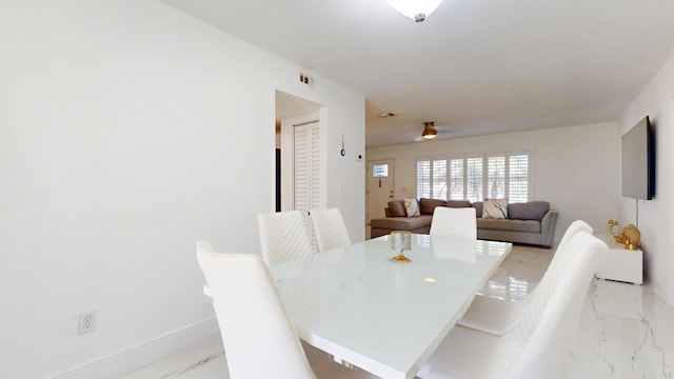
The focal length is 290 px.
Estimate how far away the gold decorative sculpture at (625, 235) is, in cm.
343.5
